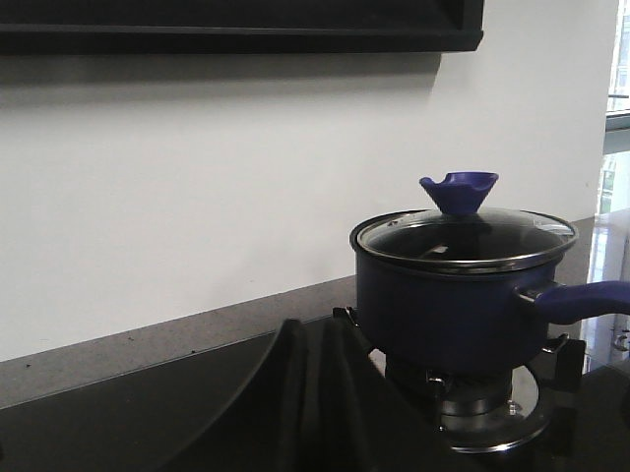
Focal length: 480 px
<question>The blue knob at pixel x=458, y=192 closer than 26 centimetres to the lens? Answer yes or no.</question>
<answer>No</answer>
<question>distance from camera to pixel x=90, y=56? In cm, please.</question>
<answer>About 47.6 centimetres.</answer>
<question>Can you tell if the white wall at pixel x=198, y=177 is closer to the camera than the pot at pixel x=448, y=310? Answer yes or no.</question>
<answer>No</answer>
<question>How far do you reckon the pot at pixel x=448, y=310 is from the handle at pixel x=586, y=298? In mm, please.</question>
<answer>I'd say 85 millimetres.</answer>
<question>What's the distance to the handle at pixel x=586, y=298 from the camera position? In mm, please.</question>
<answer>The camera is 302 millimetres from the handle at pixel x=586, y=298.</answer>
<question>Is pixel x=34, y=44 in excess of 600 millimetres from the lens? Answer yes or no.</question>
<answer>No</answer>
